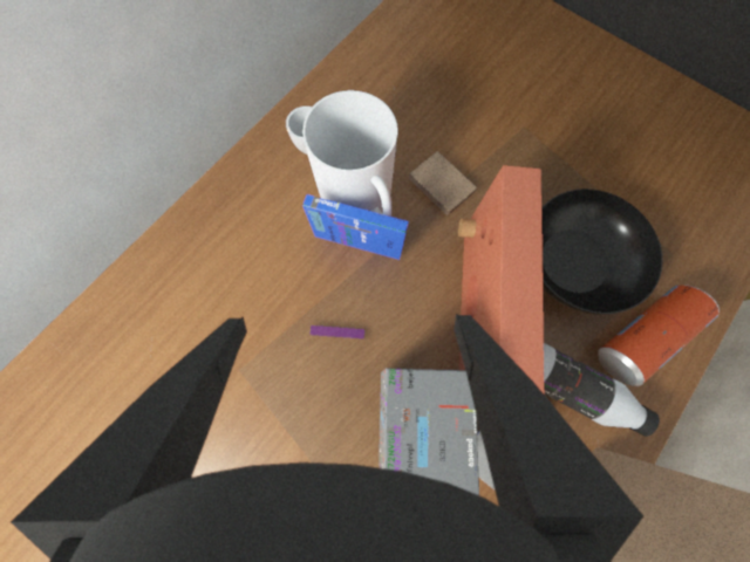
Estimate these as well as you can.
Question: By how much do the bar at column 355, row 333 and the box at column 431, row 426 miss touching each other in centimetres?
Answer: ~4.6 cm.

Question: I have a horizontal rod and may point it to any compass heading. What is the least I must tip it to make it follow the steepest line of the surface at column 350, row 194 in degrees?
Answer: ~90 degrees.

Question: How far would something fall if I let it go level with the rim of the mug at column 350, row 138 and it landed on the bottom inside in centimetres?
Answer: ~12.8 cm.

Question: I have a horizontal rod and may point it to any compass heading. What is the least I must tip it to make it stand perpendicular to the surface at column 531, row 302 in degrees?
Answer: ~90 degrees.

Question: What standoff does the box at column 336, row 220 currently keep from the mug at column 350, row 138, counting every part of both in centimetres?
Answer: ~1.0 cm.

